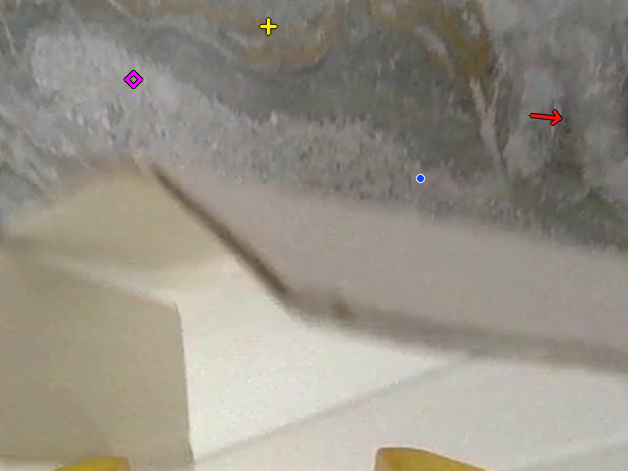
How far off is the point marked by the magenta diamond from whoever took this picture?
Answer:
approximately 9.1 in
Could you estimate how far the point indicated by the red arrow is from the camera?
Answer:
approximately 6.4 in
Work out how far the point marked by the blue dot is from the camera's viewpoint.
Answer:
approximately 7.5 in
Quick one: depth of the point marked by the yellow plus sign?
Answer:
approximately 7.5 in
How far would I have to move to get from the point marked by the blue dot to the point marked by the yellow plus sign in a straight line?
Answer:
approximately 2.1 in
